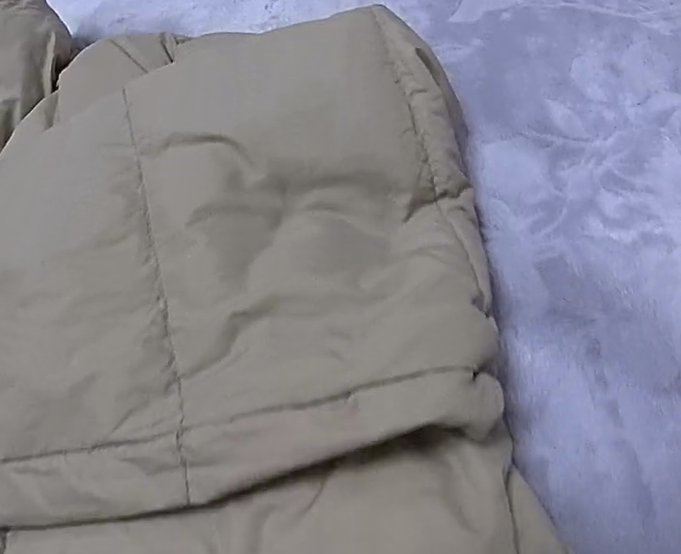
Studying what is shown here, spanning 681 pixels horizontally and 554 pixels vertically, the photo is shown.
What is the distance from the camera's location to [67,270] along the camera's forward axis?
0.203 m

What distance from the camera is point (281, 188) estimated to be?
0.195 metres

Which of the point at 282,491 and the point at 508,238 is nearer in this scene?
the point at 282,491

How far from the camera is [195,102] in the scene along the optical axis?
0.699ft

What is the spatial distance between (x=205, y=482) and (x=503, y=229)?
13.8 centimetres

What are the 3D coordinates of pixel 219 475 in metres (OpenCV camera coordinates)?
(-0.034, 0.055, 0.159)

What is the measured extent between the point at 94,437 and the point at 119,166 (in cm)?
10.3

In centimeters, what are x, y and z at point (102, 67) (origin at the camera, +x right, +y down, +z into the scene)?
(-10.5, -10.6, 25.9)

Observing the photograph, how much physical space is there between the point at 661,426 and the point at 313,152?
142 mm

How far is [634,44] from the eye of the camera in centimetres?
24.2

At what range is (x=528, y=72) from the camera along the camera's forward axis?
0.248m

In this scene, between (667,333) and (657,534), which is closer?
(657,534)

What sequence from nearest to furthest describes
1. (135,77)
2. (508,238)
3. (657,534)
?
(657,534)
(508,238)
(135,77)

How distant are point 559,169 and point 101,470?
0.199m

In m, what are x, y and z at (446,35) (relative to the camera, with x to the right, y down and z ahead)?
(0.053, -0.117, 0.266)

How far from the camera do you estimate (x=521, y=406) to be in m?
0.186

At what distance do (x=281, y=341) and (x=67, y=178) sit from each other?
12.3 centimetres

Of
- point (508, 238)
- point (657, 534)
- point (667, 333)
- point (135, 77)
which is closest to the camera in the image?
point (657, 534)

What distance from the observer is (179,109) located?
0.214 meters

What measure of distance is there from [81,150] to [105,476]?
13.5 cm

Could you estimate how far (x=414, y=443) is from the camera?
0.161 meters

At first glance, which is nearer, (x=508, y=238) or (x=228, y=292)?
(x=228, y=292)

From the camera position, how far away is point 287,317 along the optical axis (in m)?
0.172
